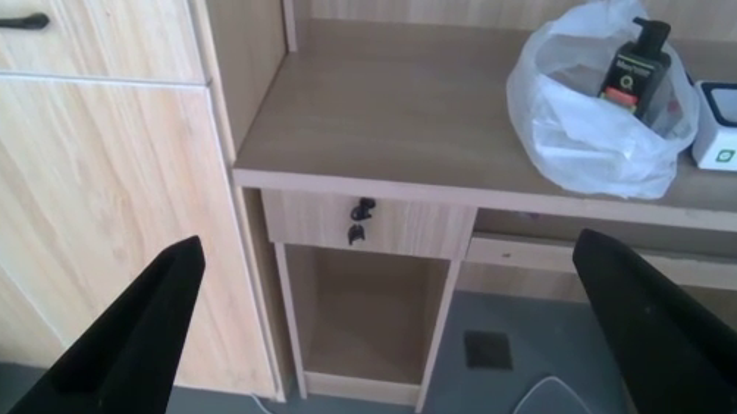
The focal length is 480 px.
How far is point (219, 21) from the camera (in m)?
0.532
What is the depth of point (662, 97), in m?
0.650
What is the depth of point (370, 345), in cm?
108.9
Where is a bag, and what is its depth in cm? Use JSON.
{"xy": [598, 151], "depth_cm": 54.6}
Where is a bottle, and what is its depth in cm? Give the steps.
Pixel: (640, 63)
Endpoints: (616, 52), (663, 76)
Size in the image = √((663 − 616)² + (76 − 52)²) = 53 px
Real size ≈ 6.8 cm
Depth = focal length × real size ÷ size in the image = 480 × 6.8 ÷ 53 = 61.6 cm
